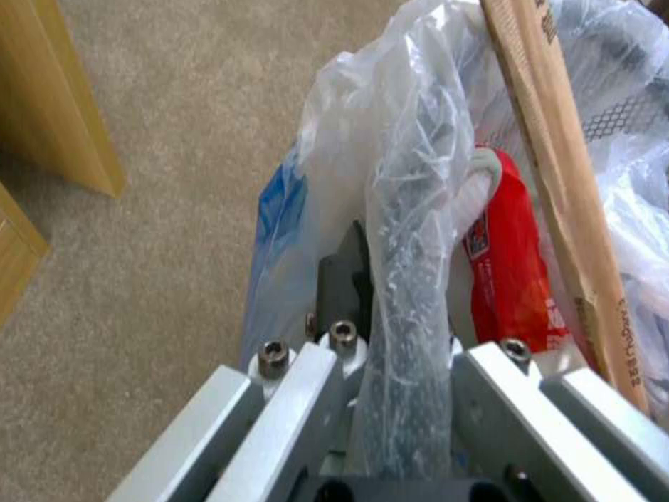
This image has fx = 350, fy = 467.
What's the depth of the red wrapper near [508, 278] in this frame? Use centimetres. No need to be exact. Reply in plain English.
The red wrapper near [508, 278] is at a depth of 16 centimetres.
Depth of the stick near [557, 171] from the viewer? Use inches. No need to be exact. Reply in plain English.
From the viewpoint of this photo, the stick near [557, 171] is 4 inches away.
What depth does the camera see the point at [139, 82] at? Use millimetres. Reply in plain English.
From where the picture was taken, the point at [139, 82] is about 579 millimetres away.
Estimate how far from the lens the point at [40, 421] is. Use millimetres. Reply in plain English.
The distance between the lens and the point at [40, 421] is 379 millimetres.
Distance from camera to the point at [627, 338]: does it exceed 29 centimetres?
No.
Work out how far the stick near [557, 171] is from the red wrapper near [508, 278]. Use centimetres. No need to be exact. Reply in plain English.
The red wrapper near [508, 278] lies at a distance from the stick near [557, 171] of about 6 centimetres.
